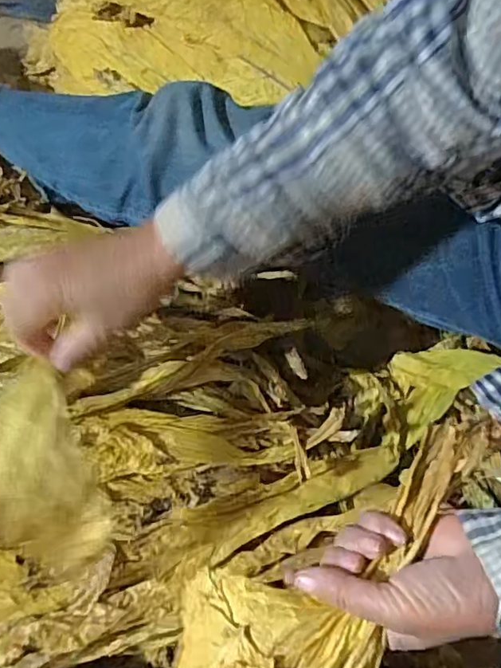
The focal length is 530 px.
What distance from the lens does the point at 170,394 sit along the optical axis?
20.37 inches

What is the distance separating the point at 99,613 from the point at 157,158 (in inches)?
16.93

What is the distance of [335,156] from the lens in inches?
12.39

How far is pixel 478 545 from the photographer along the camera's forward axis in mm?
316

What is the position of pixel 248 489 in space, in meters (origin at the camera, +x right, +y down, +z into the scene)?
(-0.003, 0.148, 0.517)

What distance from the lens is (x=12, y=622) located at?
0.447 meters

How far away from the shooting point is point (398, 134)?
12.07 inches

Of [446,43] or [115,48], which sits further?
[115,48]

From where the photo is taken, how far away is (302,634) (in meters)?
0.343

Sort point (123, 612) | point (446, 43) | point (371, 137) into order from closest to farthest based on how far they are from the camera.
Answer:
point (446, 43), point (371, 137), point (123, 612)

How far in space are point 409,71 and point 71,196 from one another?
1.563ft

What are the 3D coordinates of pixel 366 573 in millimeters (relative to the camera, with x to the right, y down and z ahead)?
(73, 151, 349)

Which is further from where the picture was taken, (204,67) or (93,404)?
(204,67)

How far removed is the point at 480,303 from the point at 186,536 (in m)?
0.330

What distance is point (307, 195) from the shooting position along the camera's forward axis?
0.329 metres

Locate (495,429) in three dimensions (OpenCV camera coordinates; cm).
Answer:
(16.9, 6.6, 38.4)

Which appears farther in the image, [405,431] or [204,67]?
[204,67]

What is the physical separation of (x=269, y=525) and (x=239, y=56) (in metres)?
0.531

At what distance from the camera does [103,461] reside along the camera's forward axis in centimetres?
48.1

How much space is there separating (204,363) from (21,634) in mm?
277

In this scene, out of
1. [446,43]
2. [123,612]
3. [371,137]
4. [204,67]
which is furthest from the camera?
[204,67]

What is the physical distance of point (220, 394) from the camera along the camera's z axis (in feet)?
1.736

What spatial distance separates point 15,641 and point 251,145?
1.445 ft
